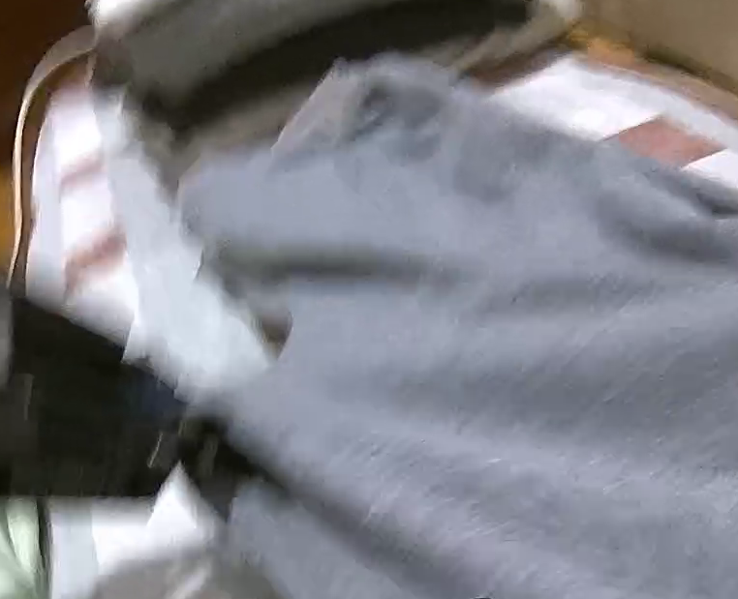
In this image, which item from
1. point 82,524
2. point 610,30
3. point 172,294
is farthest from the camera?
point 610,30

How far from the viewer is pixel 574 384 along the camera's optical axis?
0.828 feet

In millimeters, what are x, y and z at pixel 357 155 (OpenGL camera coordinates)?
(-6, 89, -434)

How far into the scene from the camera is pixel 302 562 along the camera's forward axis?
20.7 centimetres

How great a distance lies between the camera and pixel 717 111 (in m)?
0.461

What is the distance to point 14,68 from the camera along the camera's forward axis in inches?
34.63

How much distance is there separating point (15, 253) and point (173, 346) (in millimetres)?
294

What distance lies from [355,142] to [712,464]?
0.297m

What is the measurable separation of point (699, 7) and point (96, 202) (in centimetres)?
52.0

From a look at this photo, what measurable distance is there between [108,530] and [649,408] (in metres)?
0.250

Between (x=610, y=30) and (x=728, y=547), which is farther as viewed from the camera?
(x=610, y=30)

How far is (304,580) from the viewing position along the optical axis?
7.99 inches

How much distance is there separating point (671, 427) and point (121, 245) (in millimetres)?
424

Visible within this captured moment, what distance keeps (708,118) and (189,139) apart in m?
0.396

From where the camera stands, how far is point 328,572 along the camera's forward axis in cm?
20.2

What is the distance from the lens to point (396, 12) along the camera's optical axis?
0.564 metres

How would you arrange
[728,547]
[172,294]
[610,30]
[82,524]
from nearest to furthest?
1. [728,547]
2. [82,524]
3. [172,294]
4. [610,30]

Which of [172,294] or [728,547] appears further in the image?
[172,294]

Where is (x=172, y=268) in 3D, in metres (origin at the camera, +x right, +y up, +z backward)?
(-0.133, 0.024, -0.476)

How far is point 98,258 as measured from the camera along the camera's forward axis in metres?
0.522

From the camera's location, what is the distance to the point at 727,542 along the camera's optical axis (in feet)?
0.662

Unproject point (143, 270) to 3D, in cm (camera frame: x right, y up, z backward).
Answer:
(-15.7, 2.4, -48.7)
